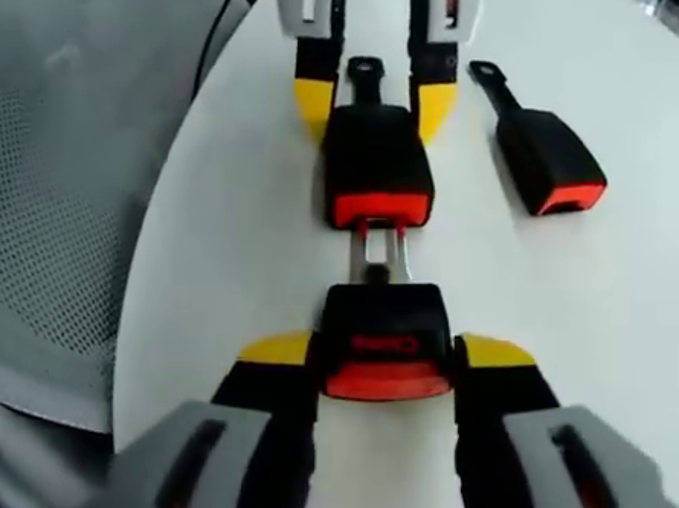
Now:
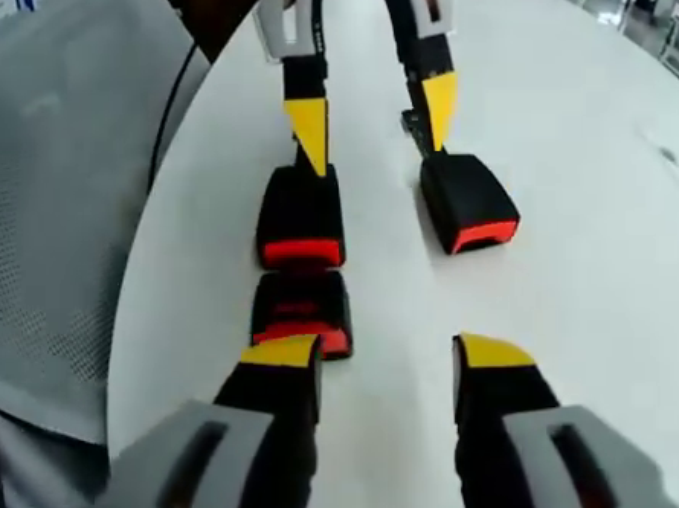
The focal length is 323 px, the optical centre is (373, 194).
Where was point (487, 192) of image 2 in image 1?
[574, 152]
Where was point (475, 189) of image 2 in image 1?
[561, 147]
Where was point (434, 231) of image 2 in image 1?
[516, 190]
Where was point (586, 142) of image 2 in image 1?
[644, 121]
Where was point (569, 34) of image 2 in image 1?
[615, 16]
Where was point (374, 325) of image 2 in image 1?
[456, 293]
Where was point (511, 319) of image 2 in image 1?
[593, 293]
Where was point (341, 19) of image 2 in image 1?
out of view
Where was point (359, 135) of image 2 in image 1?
hidden
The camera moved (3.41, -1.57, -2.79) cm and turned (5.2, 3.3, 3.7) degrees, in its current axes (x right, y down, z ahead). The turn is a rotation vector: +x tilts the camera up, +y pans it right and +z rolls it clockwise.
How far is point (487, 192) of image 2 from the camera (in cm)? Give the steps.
Same point in image 1: (574, 152)
Lens distortion: too large to triangulate
Depth ≈ 20.1 cm
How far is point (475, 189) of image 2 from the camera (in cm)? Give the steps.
Same point in image 1: (561, 147)
Lens distortion: too large to triangulate
Depth ≈ 20.3 cm
